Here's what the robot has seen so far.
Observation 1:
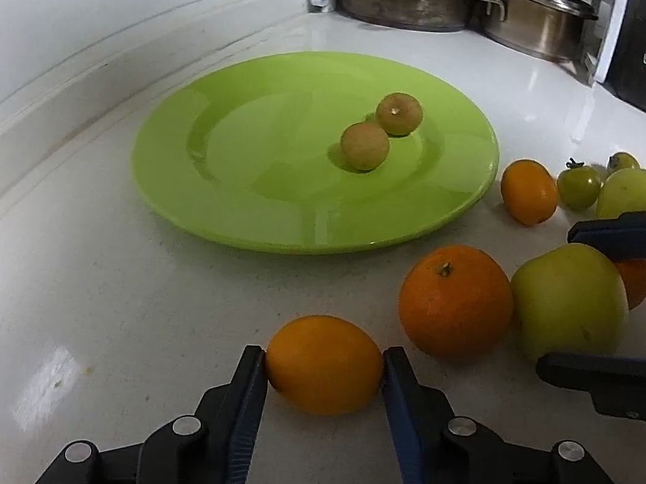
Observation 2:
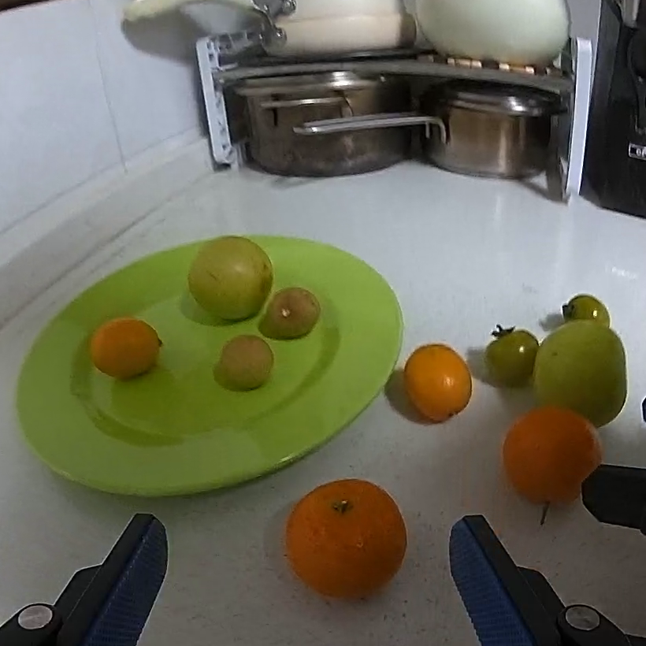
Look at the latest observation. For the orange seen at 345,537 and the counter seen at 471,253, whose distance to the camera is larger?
counter

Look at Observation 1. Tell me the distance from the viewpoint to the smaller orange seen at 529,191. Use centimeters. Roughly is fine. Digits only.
16

